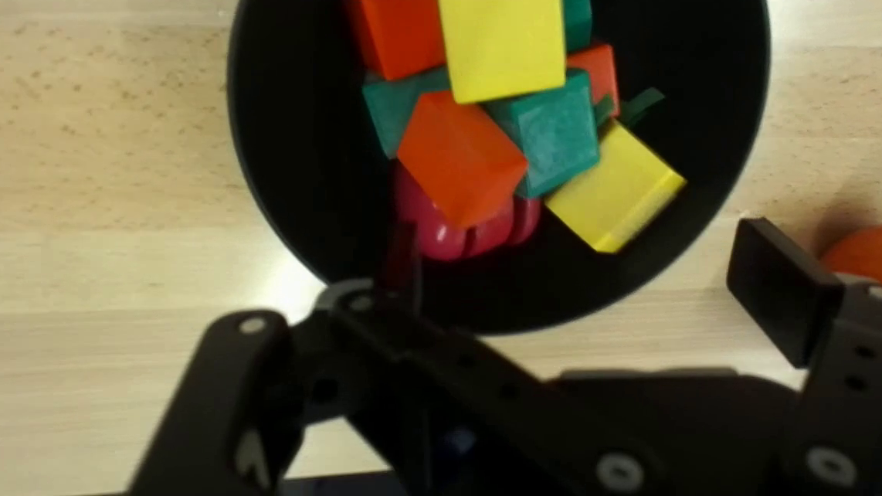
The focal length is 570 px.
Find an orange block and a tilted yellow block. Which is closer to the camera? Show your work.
Orange block: pixel (459, 160), depth ≈ 17.4 cm
Tilted yellow block: pixel (612, 186), depth ≈ 20.7 cm
Comparison: 17.4 < 20.7
Closer: orange block
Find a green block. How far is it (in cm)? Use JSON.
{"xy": [559, 133], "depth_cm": 18.3}
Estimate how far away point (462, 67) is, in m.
0.163
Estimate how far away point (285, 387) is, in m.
0.099
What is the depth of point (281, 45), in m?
0.180
